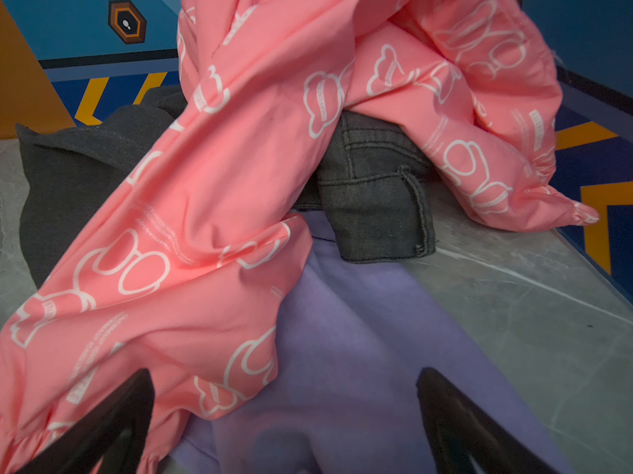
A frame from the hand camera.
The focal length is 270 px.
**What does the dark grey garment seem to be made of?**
It looks like denim or a similar sturdy woven fabric.

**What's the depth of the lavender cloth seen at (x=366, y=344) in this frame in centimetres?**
14.1 cm

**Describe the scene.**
Several pieces of fabric lie in a loose heap on a smooth floor, with a patterned one draped over the others. Two dark gripper fingers reach in from the bottom edge. Panels with angular markings stand behind the heap.

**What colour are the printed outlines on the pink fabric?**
White

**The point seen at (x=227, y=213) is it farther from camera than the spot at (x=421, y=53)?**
No

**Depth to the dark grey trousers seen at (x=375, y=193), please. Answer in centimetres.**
16.3 cm

